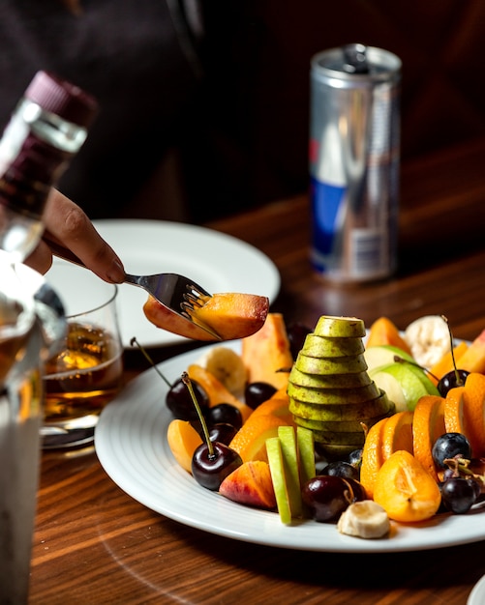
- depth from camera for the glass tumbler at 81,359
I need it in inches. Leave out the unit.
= 28.9
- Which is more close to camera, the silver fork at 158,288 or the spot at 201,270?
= silver fork at 158,288
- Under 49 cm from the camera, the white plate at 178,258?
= no
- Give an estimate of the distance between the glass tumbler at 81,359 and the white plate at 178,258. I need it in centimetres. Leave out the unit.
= 24.1
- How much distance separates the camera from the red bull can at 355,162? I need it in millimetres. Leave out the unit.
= 907
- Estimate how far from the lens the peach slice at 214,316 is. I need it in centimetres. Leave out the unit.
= 68.9
